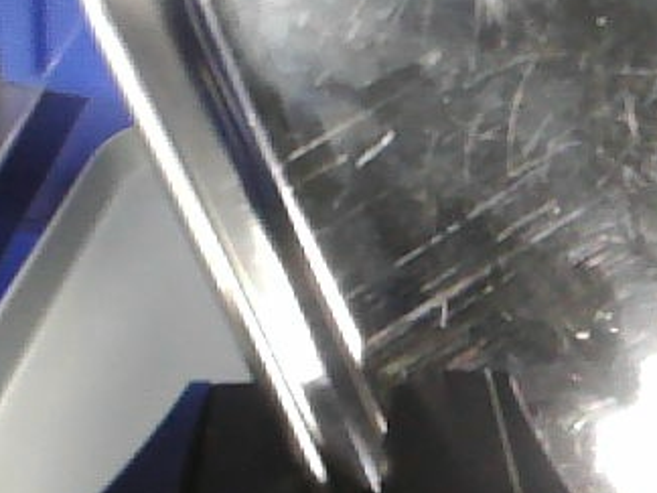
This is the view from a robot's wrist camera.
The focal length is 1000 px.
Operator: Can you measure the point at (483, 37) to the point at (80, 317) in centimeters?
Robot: 26.0 cm
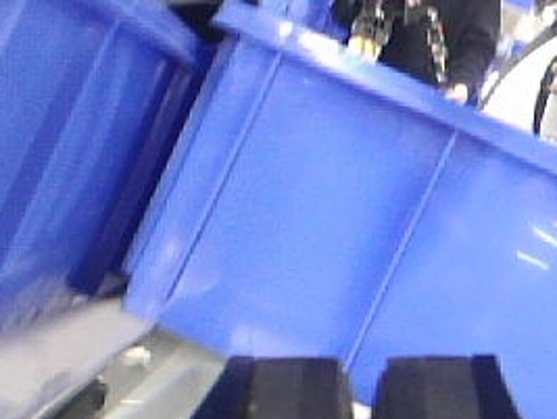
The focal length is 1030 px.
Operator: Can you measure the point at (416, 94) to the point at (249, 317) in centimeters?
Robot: 14.9 cm
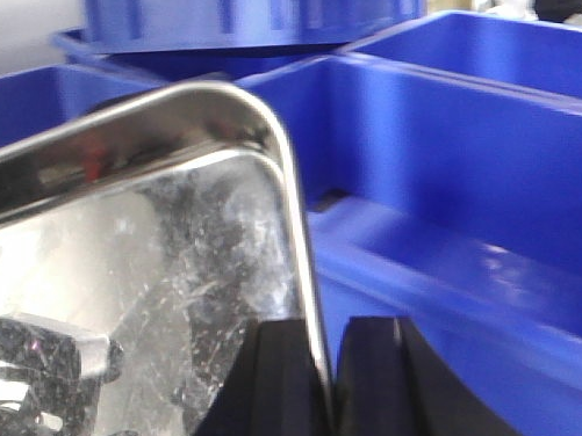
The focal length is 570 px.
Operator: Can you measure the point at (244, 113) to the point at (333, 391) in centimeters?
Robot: 9.5 cm
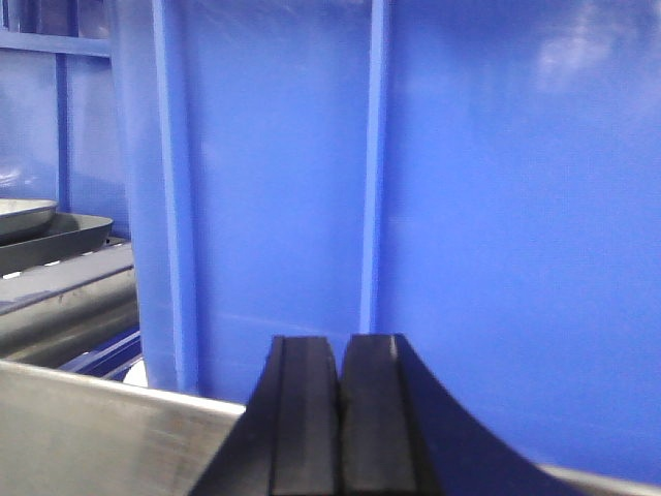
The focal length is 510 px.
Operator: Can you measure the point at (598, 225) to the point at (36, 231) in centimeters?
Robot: 45.7 cm
